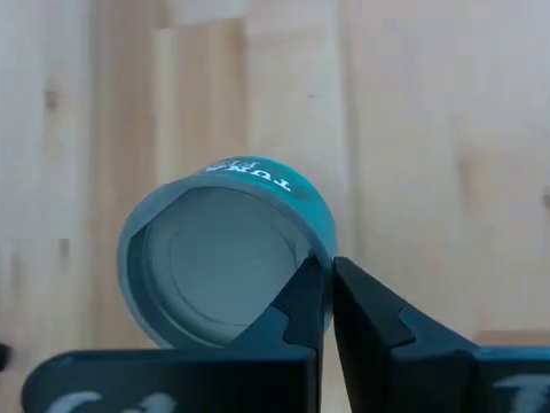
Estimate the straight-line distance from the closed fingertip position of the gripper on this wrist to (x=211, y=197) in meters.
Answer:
0.04

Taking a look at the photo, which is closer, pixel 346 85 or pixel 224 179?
pixel 224 179

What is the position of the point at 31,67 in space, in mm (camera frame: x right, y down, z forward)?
(-123, -70, 192)

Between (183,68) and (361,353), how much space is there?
0.15 m

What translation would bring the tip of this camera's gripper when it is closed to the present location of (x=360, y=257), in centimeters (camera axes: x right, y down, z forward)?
(1.9, 0.1, 4.0)

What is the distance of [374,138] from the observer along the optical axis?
153 mm

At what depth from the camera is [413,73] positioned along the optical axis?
152 mm

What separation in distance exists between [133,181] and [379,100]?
11.6cm

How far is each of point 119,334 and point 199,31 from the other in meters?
0.14

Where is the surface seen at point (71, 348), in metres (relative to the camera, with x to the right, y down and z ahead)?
(-0.093, 0.064, 0.172)

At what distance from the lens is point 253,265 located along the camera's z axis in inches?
4.57

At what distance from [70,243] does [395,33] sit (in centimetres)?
17.4

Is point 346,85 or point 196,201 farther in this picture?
point 346,85

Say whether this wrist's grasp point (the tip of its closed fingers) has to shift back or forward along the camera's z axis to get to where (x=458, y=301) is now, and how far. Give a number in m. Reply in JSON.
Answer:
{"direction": "forward", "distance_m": 0.031}

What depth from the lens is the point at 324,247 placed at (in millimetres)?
101

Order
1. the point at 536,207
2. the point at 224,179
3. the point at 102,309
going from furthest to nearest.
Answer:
the point at 102,309
the point at 536,207
the point at 224,179

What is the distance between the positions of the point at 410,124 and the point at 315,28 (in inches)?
2.37

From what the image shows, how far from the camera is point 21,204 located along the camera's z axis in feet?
0.61

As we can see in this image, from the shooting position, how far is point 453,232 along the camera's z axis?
0.14 metres

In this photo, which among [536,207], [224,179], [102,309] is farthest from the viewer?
[102,309]

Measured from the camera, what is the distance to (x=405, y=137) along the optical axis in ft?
0.49

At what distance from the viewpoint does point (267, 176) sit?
0.11m

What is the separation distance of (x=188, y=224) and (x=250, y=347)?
0.211 feet

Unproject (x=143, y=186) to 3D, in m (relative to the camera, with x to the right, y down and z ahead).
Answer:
(-0.060, -0.009, 0.173)

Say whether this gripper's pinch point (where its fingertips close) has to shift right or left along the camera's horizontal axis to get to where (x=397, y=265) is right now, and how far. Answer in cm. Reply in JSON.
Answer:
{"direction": "right", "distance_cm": 3.3}

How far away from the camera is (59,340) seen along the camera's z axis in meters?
0.17

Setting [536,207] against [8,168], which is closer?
[536,207]
